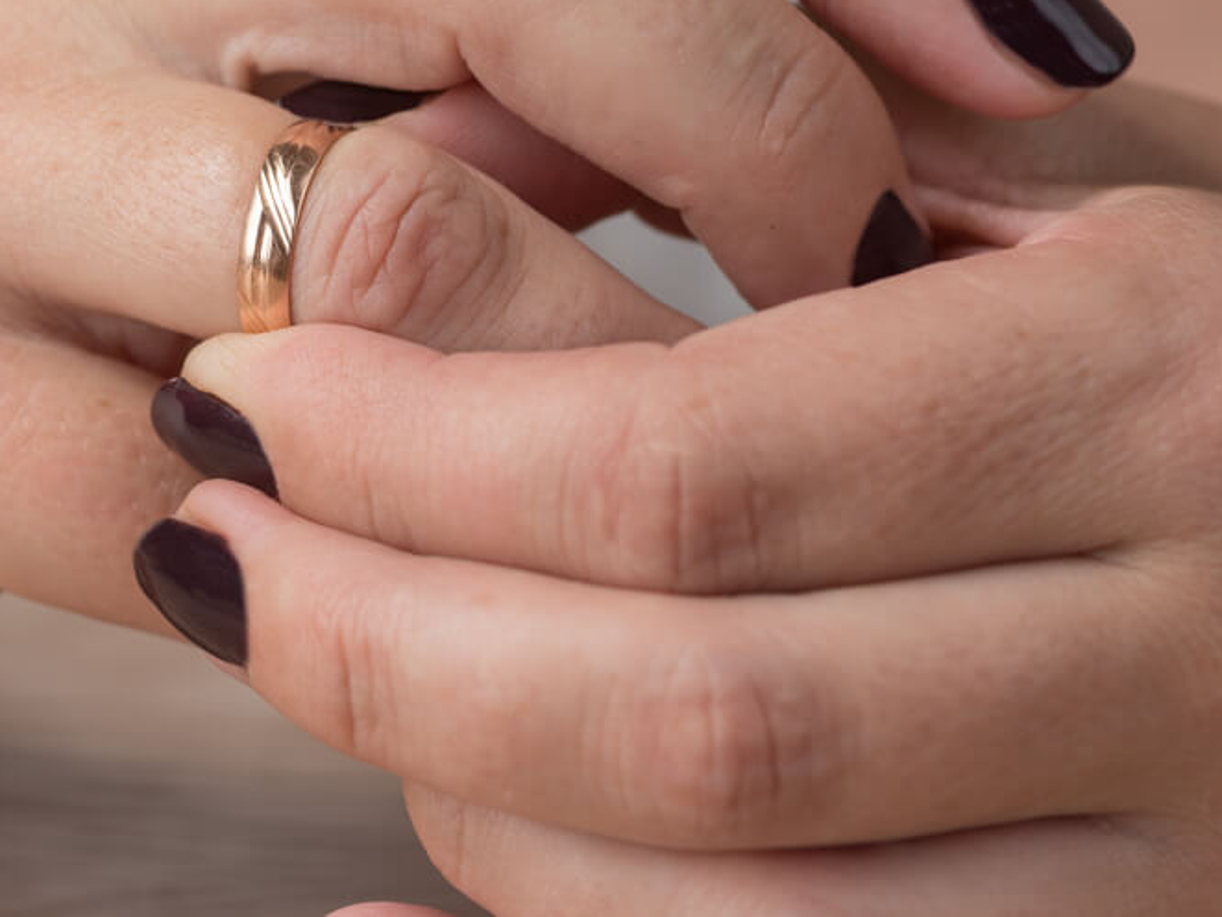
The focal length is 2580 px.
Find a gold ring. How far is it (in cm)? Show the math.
Location: (278, 222)
Endpoints: (248, 333), (307, 121)
Apparent size = √((307 - 248)² + (333 - 121)²) = 220 px
Physical size ≈ 1.9 cm
Distance from the camera = focal length · physical size / apparent size = 2580 · 1.9 / 220 = 22.3 cm
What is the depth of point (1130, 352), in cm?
20.9
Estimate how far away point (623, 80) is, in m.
0.22
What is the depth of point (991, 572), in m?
0.21
